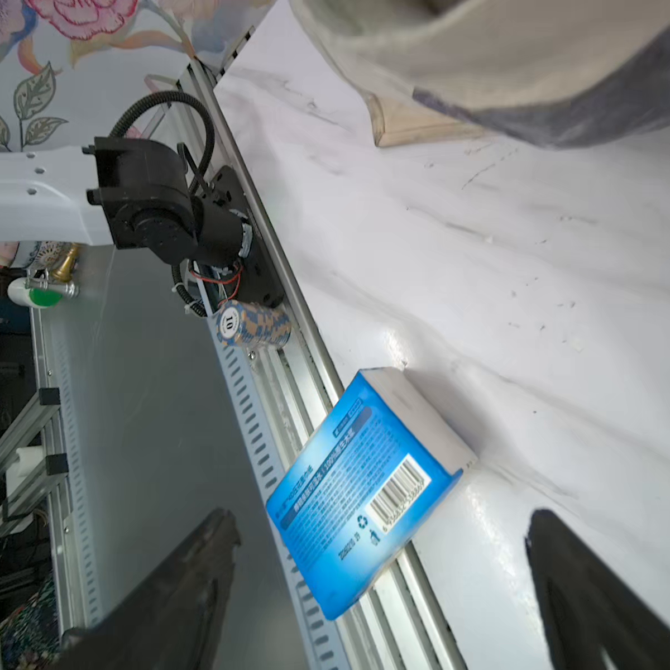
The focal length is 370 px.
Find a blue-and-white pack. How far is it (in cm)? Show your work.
Position in the image: (382, 462)
Edge pixels: (306, 446), (412, 534)
Size in pixels = sqrt((412 - 306)^2 + (534 - 446)^2) = 138 px
Physical size ≈ 9.2 cm
Distance = focal length * physical size / size in pixels = 370 * 9.2 / 138 = 24.7 cm
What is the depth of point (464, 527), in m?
0.278
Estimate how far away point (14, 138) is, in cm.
52.3
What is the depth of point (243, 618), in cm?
37.0
